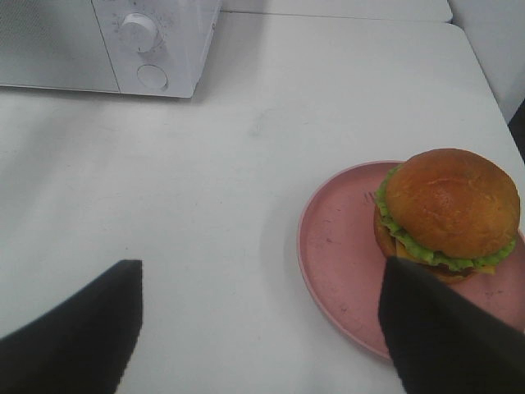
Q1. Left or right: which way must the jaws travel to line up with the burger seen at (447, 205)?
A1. right

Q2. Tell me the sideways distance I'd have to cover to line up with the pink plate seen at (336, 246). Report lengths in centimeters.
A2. 7.6 right

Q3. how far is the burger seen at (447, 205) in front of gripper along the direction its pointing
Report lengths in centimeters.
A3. 16.9

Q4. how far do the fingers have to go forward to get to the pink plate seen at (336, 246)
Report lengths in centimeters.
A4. 23.9

